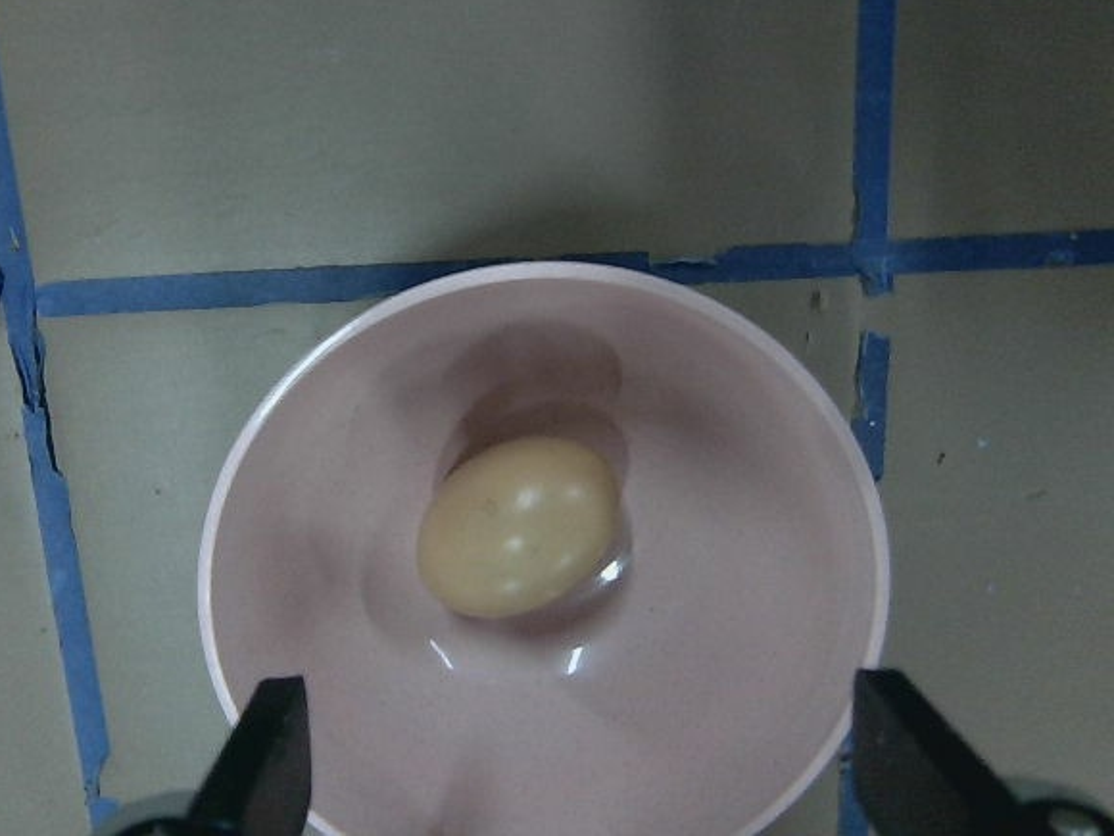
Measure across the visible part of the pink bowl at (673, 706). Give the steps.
True size ≈ 14.5 cm
Opposite edges: (202, 549), (886, 549)
Size in pixels = 886 - 202 = 684 px
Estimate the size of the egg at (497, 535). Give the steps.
True size ≈ 5.6 cm
Opposite edges: (421, 574), (613, 478)
Size in pixels = √((613 - 421)² + (574 - 478)²) = 215 px
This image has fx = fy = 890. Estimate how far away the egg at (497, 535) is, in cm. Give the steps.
Depth = focal length · true size / size in pixels = 890 · 5.6 / 215 = 23.2 cm
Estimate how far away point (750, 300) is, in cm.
23.3
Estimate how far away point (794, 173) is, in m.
0.23
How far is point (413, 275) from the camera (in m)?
0.23
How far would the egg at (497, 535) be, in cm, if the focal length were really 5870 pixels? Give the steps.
Depth = focal length · true size / size in pixels = 5870 · 5.6 / 215 = 152.9 cm
